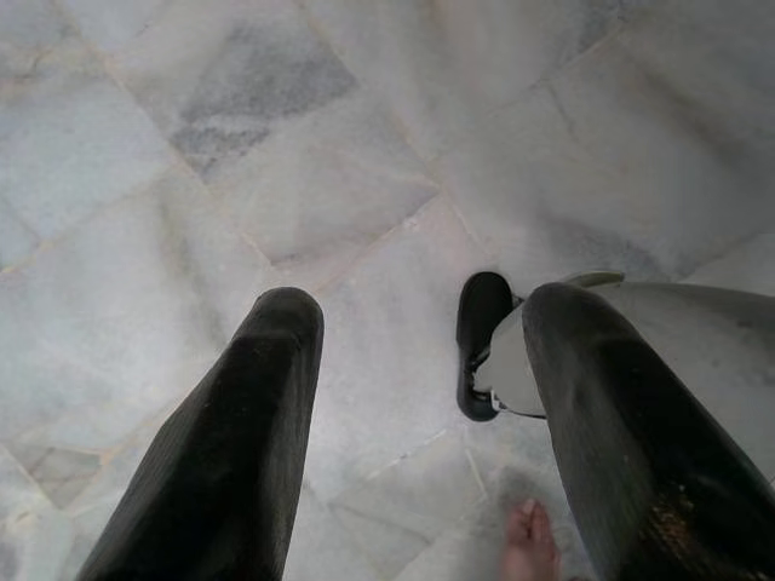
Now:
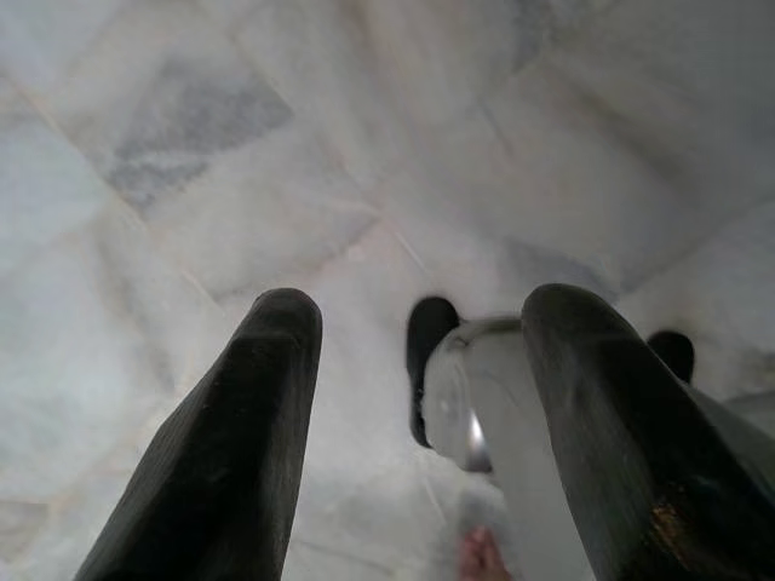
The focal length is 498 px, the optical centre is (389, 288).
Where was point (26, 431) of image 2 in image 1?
[81, 383]
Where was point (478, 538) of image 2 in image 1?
[527, 510]
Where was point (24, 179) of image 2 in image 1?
[92, 138]
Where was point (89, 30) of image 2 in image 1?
out of view
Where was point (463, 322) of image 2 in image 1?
[515, 298]
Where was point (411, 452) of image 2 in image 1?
[456, 424]
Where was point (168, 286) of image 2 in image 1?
[226, 248]
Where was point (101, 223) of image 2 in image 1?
[163, 183]
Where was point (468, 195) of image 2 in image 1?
[527, 172]
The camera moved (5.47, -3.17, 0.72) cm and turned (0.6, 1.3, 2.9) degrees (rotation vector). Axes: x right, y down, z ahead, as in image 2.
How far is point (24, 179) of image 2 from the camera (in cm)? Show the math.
In image 1: (92, 138)
Lens distortion: small
With the camera's turn undone = (92, 138) rotated by (-0.6, -1.3, -2.9) degrees = (70, 157)
Parallax in x = 70 − 24 = 46 px
Pixels from centre = 70 − 389 = -319 px
Depth = (focal length × move right − pixels from centre × move ahead) / parallax = (498 × 5.47 − (-319) × 0.72) / 46 = (2724.06 − (-229.68)) / 46 = 2953.74 / 46 = 64.2 cm
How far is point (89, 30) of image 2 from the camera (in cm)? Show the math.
In image 1: out of view, so can't triangulate
Estimated depth ≈ 63.4 cm
